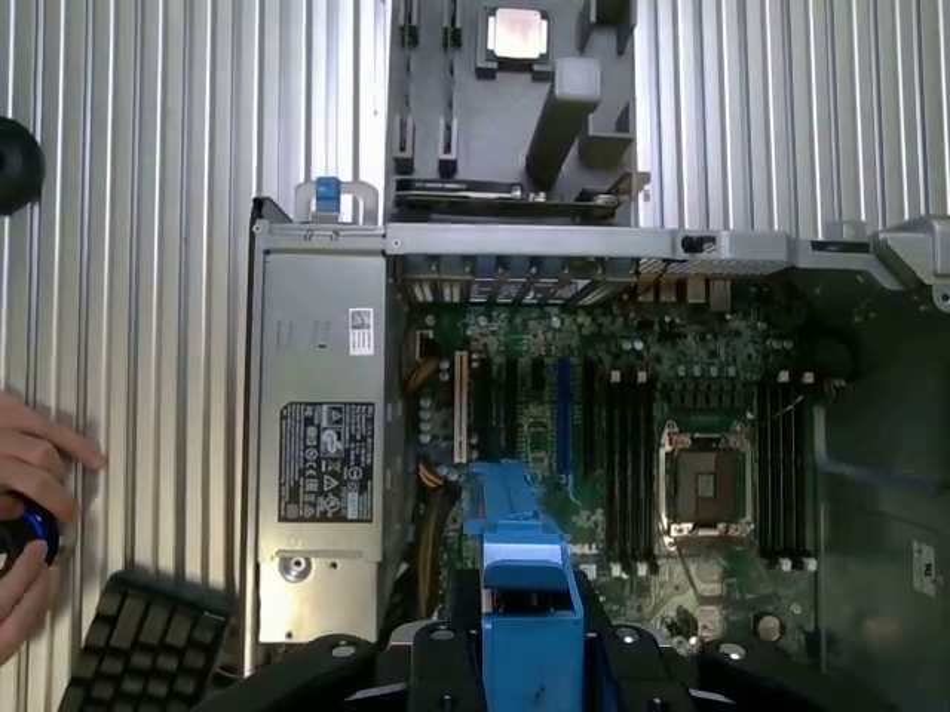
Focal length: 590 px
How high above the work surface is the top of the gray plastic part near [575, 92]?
It reaches 14.5 cm.

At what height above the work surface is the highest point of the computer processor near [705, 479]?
It reaches 2.1 cm.

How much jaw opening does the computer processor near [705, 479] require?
Around 7.5 cm across.

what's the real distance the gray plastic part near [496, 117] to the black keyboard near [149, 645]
49.3 cm

